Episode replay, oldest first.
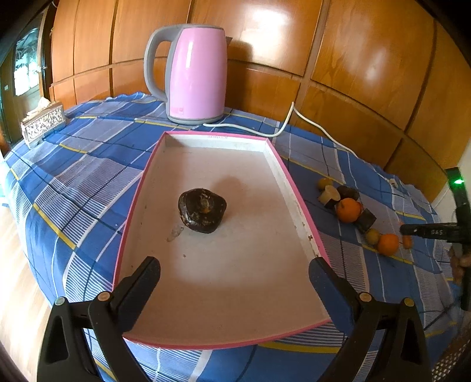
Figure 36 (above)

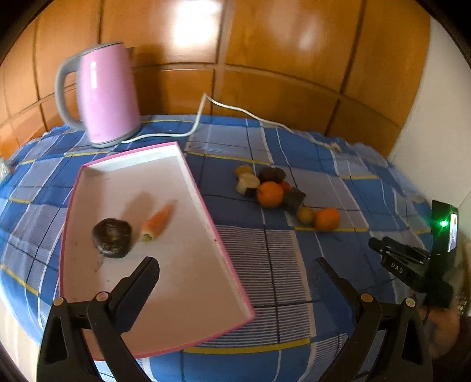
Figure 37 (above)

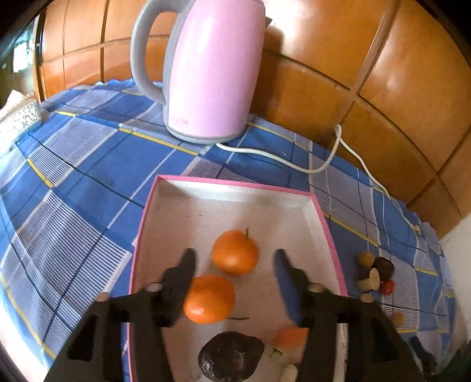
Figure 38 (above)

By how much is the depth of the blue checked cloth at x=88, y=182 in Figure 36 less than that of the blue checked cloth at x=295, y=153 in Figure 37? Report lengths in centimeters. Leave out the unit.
18.9
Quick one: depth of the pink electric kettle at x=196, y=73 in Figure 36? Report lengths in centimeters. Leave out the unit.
29.3
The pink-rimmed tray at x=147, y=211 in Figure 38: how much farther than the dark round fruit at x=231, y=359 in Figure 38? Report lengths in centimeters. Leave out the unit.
5.9
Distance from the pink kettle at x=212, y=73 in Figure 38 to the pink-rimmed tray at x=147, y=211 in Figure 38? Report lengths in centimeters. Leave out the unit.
18.2
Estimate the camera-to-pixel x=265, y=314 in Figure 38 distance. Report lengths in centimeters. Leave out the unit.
13.9
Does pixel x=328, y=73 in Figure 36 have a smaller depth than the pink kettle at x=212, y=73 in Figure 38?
no
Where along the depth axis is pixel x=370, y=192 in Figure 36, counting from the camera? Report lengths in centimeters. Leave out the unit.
33.3
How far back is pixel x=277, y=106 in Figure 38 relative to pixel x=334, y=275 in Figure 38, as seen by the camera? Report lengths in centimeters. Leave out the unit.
20.6
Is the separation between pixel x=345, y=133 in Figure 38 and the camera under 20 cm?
no
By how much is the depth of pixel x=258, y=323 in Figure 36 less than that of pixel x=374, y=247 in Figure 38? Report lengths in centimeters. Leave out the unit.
10.7
